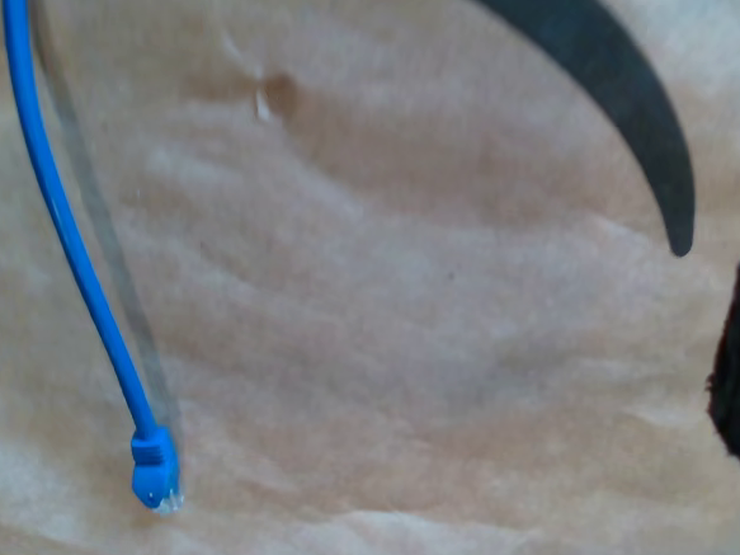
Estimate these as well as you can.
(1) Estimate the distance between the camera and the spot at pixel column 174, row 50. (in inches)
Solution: roughly 9.3 inches
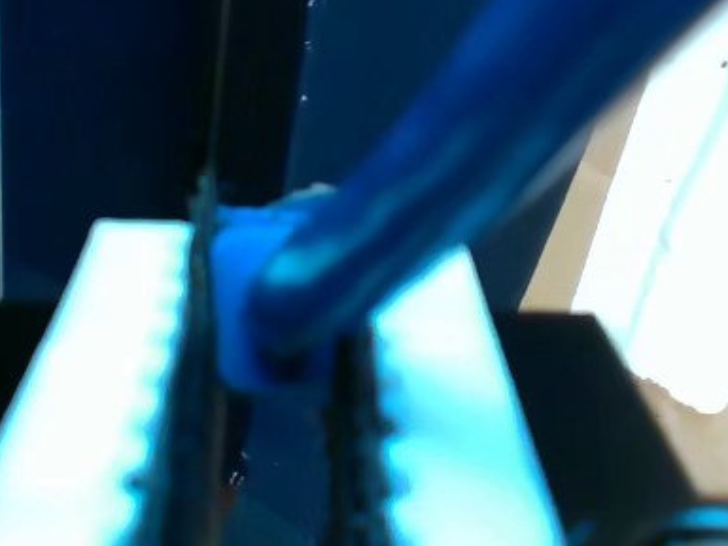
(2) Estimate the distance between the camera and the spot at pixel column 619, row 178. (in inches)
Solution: roughly 12.0 inches
